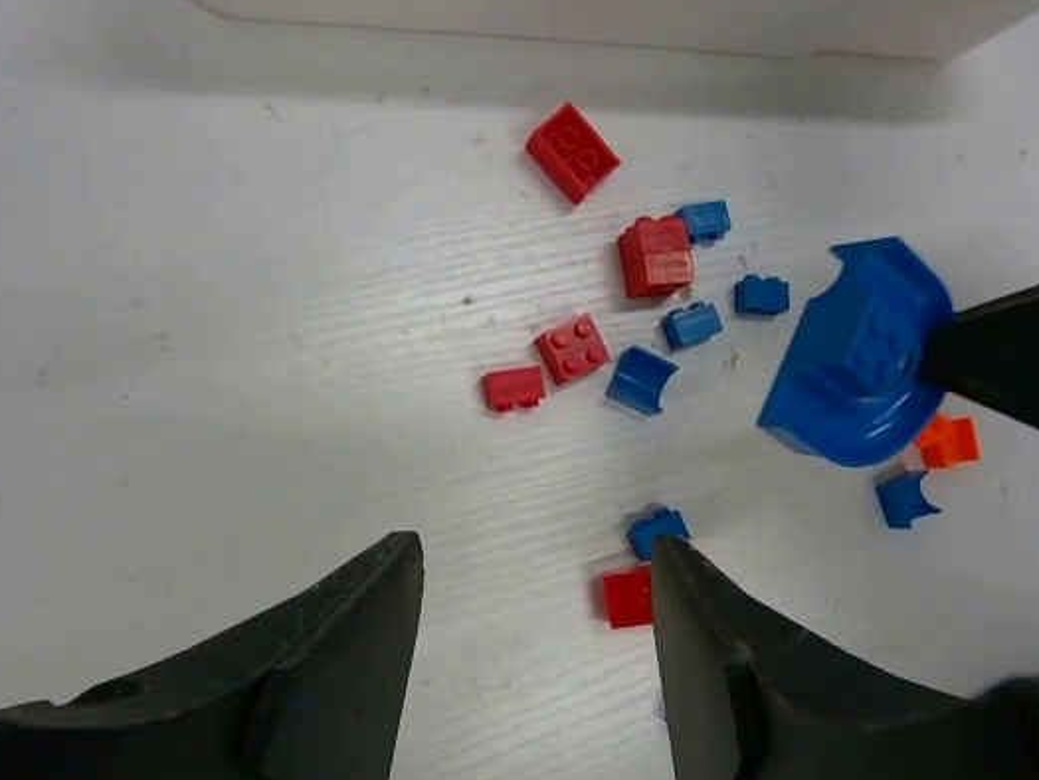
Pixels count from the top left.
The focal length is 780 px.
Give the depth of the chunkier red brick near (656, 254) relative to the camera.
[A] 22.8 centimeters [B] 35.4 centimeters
[A]
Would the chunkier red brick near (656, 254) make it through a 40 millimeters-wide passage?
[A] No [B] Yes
[B]
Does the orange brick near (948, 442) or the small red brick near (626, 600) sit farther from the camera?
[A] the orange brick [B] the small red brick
[A]
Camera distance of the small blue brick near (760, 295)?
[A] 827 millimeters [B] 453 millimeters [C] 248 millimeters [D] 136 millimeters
[C]
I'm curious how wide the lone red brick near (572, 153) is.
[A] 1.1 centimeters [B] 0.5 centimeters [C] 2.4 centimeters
[C]
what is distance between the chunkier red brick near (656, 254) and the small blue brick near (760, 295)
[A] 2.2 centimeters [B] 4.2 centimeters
[B]
